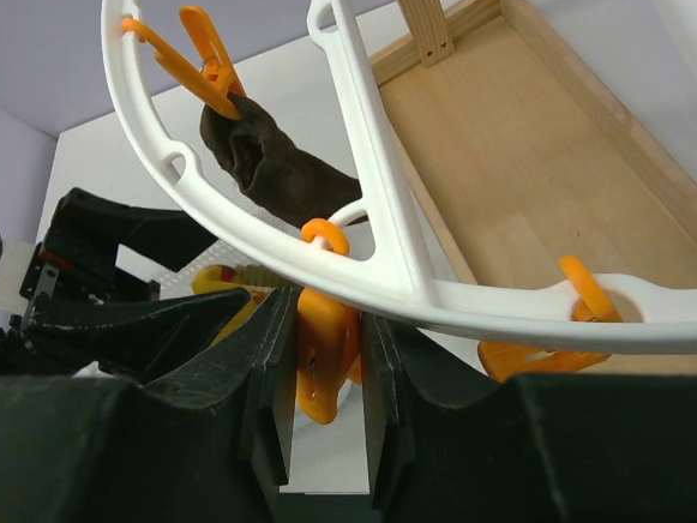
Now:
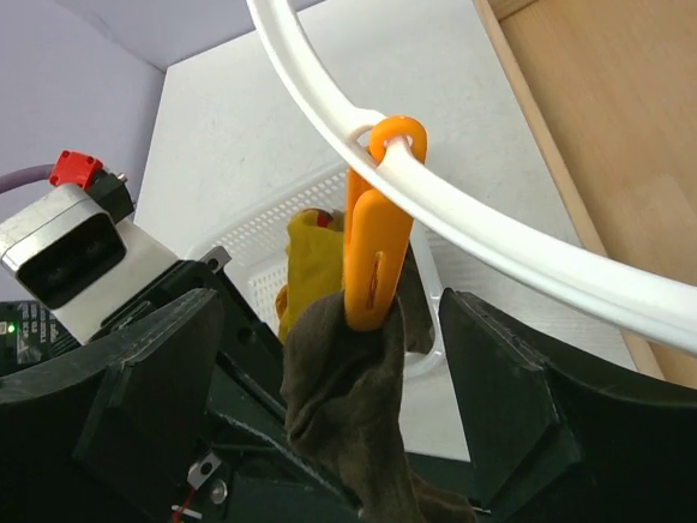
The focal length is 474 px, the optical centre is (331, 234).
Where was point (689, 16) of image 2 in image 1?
[519, 86]
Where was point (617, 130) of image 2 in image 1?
[477, 178]
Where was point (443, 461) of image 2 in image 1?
[358, 498]
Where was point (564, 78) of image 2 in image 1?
[431, 137]
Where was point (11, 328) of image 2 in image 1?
moved
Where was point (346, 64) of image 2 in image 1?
hidden
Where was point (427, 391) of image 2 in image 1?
[338, 432]
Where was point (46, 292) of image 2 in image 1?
moved
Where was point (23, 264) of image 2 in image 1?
moved
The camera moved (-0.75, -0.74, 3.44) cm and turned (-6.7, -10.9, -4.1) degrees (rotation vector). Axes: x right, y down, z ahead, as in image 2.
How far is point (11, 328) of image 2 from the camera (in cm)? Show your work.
Same point in image 1: it moved, so can't triangulate
Estimated depth ≈ 24.1 cm
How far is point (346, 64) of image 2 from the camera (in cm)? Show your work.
Same point in image 1: hidden, so can't triangulate
Estimated depth ≈ 75.5 cm
